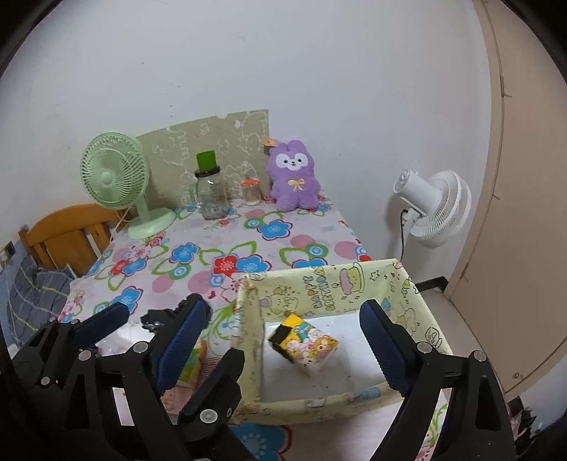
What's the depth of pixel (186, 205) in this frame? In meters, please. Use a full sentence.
The range from the camera to pixel (186, 205) is 0.707 meters.
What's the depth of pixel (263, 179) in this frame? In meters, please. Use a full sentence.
The range from the camera to pixel (263, 179) is 0.693 meters.
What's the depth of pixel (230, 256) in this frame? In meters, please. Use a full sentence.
The range from the camera to pixel (230, 256) is 0.445 meters.
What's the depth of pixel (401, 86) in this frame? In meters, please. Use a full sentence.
The range from the camera to pixel (401, 86) is 0.535 meters.
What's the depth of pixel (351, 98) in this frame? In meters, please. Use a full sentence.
The range from the camera to pixel (351, 98) is 0.567 meters.
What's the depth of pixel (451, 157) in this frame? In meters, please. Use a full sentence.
The range from the camera to pixel (451, 157) is 0.686 meters.
